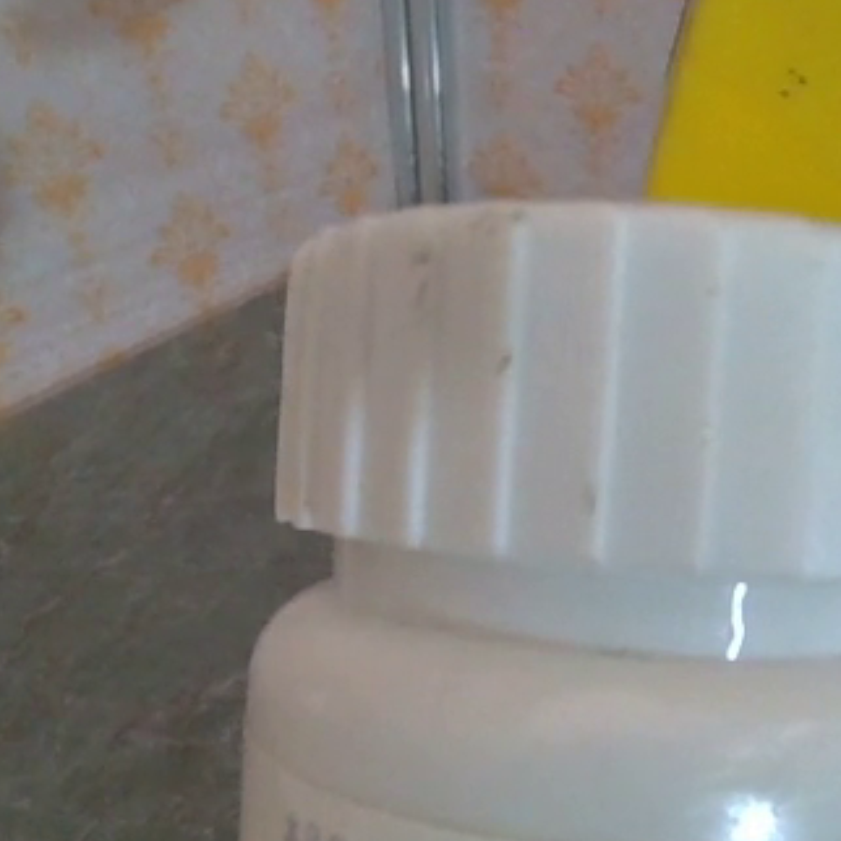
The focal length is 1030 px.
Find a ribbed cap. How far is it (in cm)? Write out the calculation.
Location: (641, 395)
Opposite edges: (628, 570), (658, 206)
Size in pixels = √((658 − 628)² + (570 − 206)²) = 365 px
True size ≈ 1.5 cm
Depth = focal length × true size / size in pixels = 1030 × 1.5 / 365 = 4.2 cm
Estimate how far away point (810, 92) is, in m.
0.12
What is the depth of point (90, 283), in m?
0.53
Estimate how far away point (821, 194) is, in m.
0.12
